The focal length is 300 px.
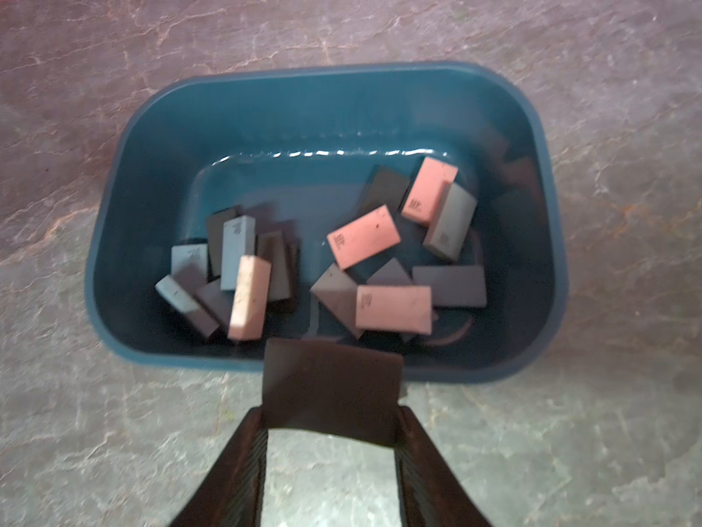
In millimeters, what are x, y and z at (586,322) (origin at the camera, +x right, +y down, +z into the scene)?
(149, 35, 201)

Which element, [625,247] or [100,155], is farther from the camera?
[100,155]

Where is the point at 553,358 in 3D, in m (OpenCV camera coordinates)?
(0.126, 0.055, 0.196)

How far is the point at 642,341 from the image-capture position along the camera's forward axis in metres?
0.197

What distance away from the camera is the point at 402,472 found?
0.087 metres

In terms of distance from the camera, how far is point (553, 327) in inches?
5.37

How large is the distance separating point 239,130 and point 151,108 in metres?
0.057

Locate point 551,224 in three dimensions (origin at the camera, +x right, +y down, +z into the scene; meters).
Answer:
(0.095, -0.017, 0.148)

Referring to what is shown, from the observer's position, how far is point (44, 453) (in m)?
0.190

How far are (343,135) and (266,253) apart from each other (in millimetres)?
101

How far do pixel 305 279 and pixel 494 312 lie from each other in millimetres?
124

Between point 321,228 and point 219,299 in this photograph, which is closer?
point 219,299

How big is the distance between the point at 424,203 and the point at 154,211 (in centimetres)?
18.8

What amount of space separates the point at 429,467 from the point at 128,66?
1.260ft

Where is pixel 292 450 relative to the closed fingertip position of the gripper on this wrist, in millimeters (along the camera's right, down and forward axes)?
(-31, 61, 91)

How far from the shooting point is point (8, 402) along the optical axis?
0.199 meters

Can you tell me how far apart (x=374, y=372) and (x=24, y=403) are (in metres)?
0.274

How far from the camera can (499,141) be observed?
187 millimetres

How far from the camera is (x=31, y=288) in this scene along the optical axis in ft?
0.722

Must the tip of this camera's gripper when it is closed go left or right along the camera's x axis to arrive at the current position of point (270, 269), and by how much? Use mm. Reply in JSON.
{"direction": "left", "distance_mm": 47}

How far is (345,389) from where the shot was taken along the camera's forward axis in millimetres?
94

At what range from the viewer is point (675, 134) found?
22.9cm

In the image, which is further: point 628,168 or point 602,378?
point 628,168

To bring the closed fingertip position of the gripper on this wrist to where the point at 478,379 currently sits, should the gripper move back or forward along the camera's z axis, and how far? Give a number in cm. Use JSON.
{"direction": "forward", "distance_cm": 3.6}

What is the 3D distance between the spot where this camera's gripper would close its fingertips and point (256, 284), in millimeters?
99
